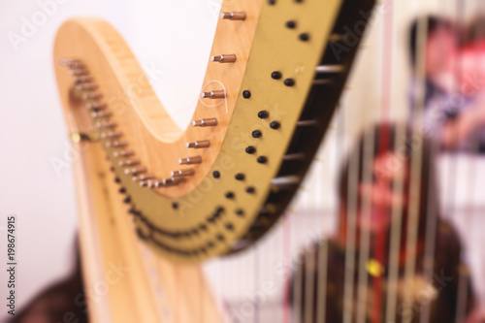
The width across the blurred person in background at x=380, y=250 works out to 0.43 m.
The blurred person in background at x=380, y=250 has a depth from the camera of 2.38 m.
